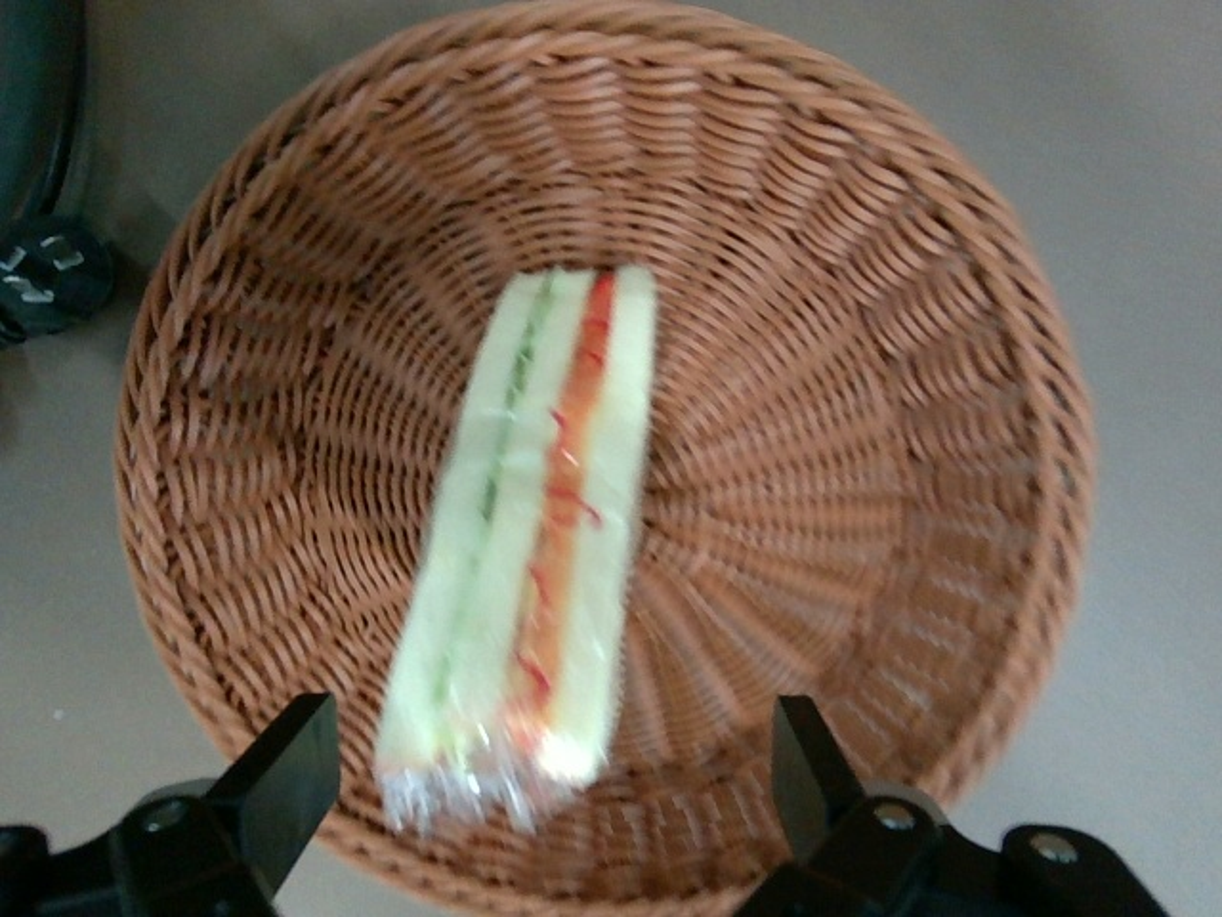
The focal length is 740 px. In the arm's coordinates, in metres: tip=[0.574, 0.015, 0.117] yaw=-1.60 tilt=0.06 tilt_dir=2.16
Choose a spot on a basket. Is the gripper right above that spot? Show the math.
Basket: at (863, 511)
Spot straight below the gripper: (561, 705)
Gap right in the image ~ 0.095 m
Gap up in the image ~ 0.016 m
Image right, in the arm's axes = (cos(yaw), sin(yaw)) = (cos(-1.60), sin(-1.60)) = (-0.029, -1.000)
Image up, in the arm's axes = (-sin(yaw), cos(yaw)) = (1.000, -0.029)
Move = gap right * image right + gap up * image up = 0.095 * (-0.029, -1.000) + 0.016 * (1.000, -0.029) = (0.013, -0.095) m
Target = tip + move = (0.574, 0.015) + (0.013, -0.095) = (0.587, -0.080) m
Distance to move = sqrt(0.013**2 + (-0.095)**2) = 0.096 m
Lined up (within 0.02 m)? 0.096 >= 0.02, so no
